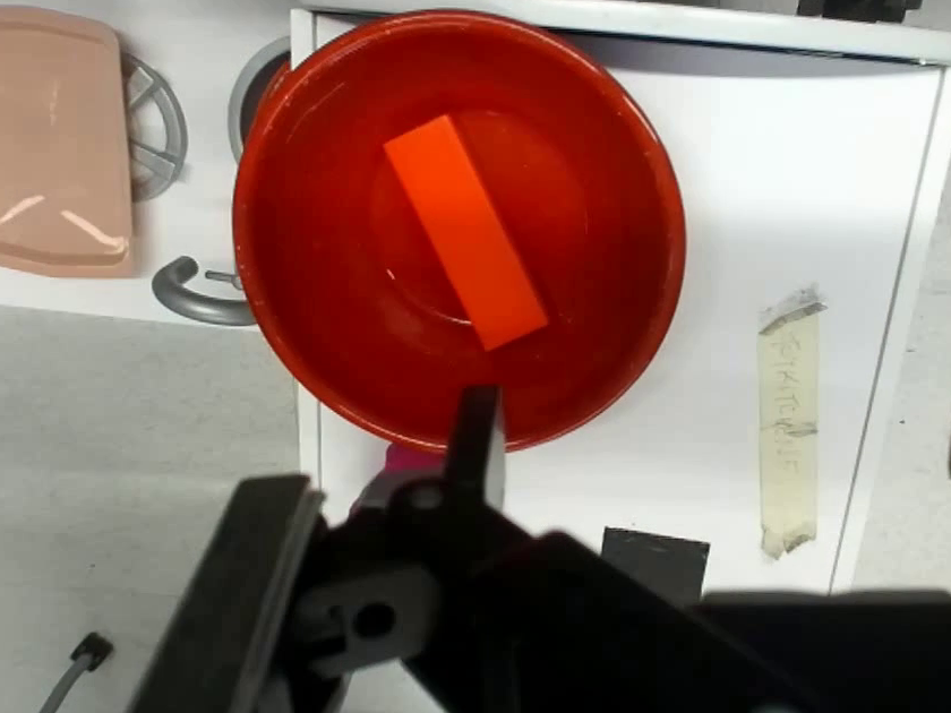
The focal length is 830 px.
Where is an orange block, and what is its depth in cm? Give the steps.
Position in the image: (440, 181)
Edge pixels: (415, 129), (517, 337)
Span in pixels = √((517 - 415)² + (337 - 129)²) = 232 px
Actual span ≈ 8.9 cm
Depth = focal length × actual span / span in pixels = 830 × 8.9 / 232 = 31.8 cm
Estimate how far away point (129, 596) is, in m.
1.46
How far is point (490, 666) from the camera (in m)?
0.10
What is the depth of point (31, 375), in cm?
132.4
